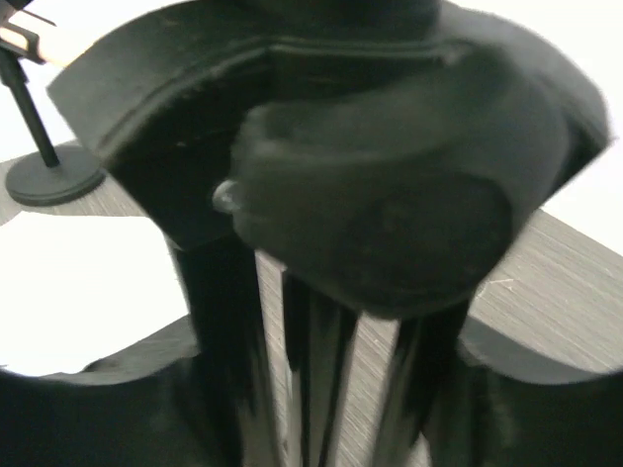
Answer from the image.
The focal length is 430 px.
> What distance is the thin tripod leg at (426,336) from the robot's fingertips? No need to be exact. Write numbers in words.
three inches
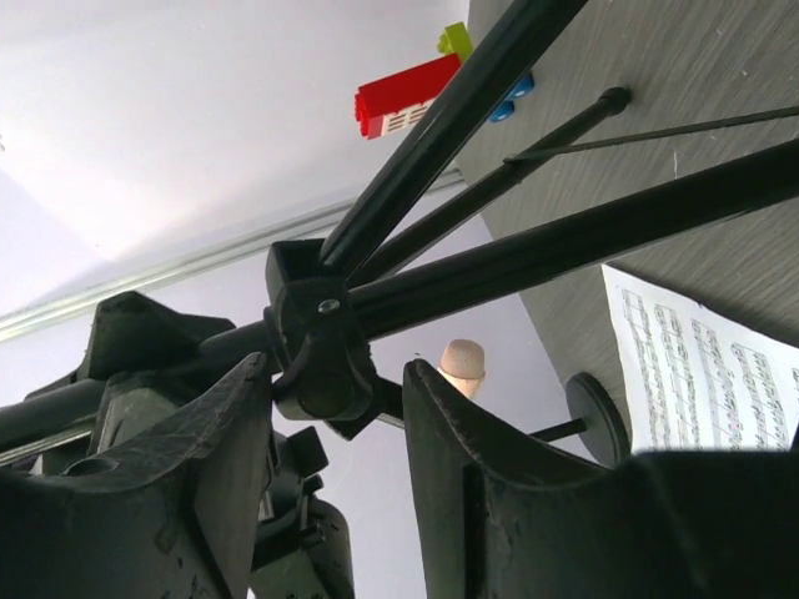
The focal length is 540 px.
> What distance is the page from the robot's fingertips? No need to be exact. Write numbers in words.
fourteen inches
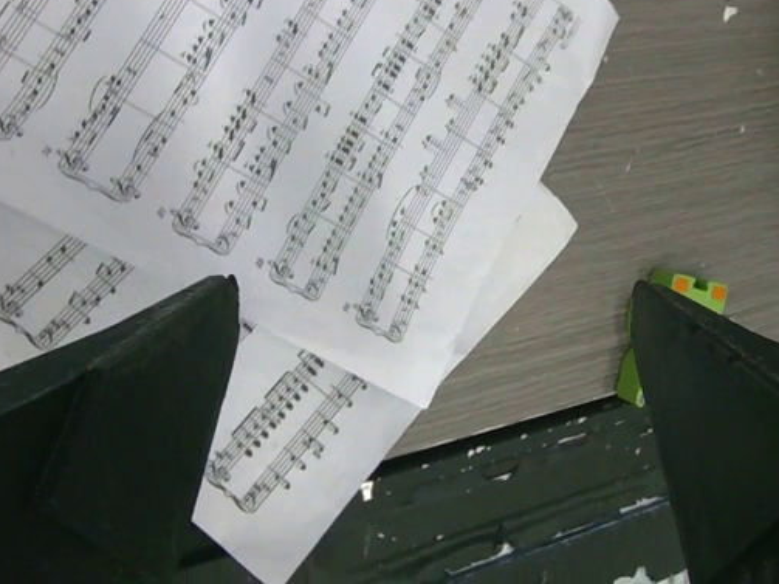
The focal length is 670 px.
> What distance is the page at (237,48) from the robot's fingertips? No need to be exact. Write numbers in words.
seven inches
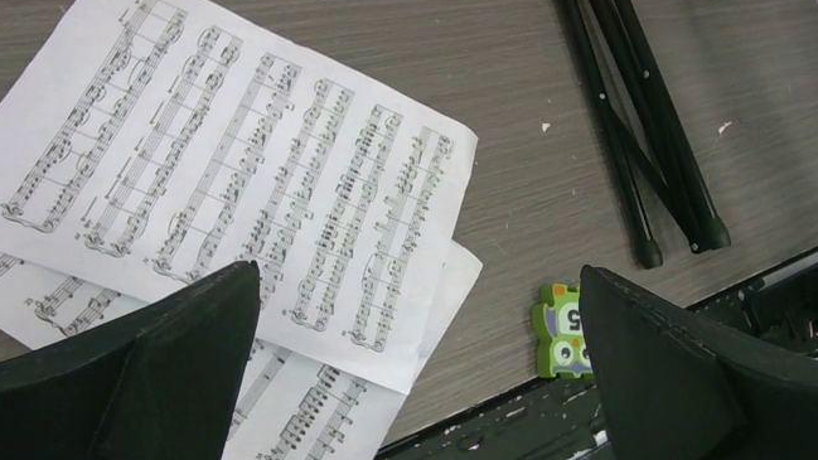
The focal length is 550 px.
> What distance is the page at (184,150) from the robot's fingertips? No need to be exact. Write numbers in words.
ten inches
